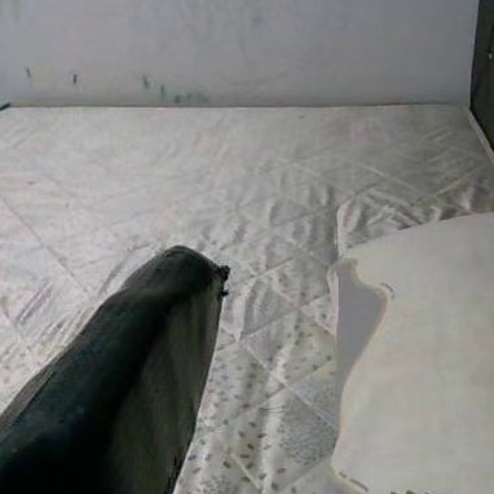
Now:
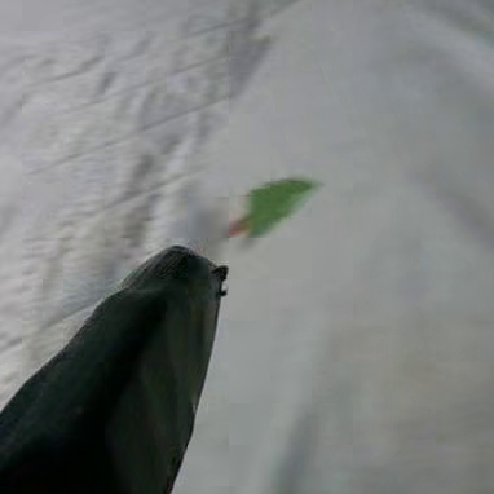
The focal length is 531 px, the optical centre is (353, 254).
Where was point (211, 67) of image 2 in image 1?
[300, 262]
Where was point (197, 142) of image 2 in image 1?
[295, 349]
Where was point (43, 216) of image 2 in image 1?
hidden
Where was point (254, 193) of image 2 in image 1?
out of view
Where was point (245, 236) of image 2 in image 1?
out of view
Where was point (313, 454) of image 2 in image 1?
out of view
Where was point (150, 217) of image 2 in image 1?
[263, 435]
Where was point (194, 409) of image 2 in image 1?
on the gripper
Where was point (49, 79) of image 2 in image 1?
hidden
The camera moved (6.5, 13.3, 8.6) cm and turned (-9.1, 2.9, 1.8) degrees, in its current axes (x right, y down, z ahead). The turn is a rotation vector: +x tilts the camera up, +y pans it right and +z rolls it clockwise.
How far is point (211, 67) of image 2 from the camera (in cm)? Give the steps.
Same point in image 1: (300, 262)
Lens distortion: small
With the camera's turn undone = (300, 262) rotated by (9.1, -2.9, -1.8) degrees = (271, 179)
Parallax in y = 179 - 67 = 112 px
Pixels from centre = 179 - 254 = -75 px
Depth = (focal length * move down - pixels from centre * move ahead) / parallax = (531 * 13.3 - (-75) * 8.6) / 112 = (7062.3 - (-645)) / 112 = 7707.3 / 112 = 68.8 cm
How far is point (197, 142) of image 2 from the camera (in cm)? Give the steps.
Same point in image 1: (295, 349)
Lens distortion: small
With the camera's turn undone = (295, 349) rotated by (9.1, -2.9, -1.8) degrees = (270, 266)
Parallax in y = 266 - 142 = 124 px
Pixels from centre = 266 - 254 = 12 px
Depth = (focal length * move down - pixels from centre * move ahead) / parallax = (531 * 13.3 - 12 * 8.6) / 124 = (7062.3 - 103.2) / 124 = 6959.1 / 124 = 56.1 cm
